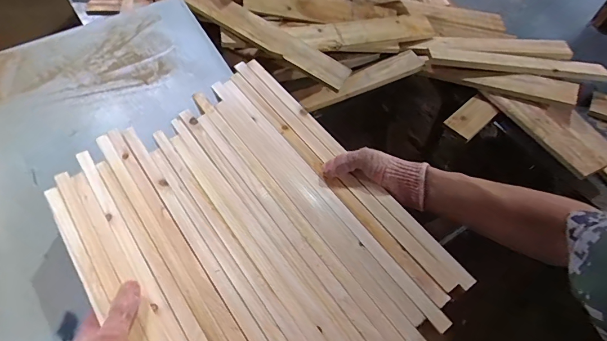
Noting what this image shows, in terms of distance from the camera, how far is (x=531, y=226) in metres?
0.455

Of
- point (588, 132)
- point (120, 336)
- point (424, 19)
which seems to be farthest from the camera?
point (424, 19)

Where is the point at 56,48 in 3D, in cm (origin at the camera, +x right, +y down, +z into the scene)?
(-53.9, -26.8, 82.1)

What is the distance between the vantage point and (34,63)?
2.622 ft

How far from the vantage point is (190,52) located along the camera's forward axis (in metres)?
0.811

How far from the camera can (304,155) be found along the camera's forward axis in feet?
1.855

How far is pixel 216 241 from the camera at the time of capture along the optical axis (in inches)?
19.81

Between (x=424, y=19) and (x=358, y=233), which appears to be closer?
(x=358, y=233)

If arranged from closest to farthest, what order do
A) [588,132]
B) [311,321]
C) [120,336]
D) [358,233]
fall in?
1. [120,336]
2. [311,321]
3. [358,233]
4. [588,132]

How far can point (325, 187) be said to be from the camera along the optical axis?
53.3 cm

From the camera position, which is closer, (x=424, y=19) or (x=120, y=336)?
(x=120, y=336)

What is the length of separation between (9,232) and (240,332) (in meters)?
0.427

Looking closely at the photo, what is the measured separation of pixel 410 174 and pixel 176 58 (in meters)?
0.565

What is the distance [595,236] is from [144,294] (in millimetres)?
500

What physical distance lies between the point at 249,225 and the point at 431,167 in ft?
0.849

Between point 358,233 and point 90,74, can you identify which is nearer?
point 358,233

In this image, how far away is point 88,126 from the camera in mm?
701

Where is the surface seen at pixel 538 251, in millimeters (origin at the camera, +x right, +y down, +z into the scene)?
(289, 100, 462)

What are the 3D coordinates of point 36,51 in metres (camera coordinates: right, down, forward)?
(-0.584, -0.260, 0.821)

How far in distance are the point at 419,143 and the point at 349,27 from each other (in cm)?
60.3

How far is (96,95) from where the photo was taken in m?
0.743

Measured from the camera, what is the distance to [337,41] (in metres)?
1.004

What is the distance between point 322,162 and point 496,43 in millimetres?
821
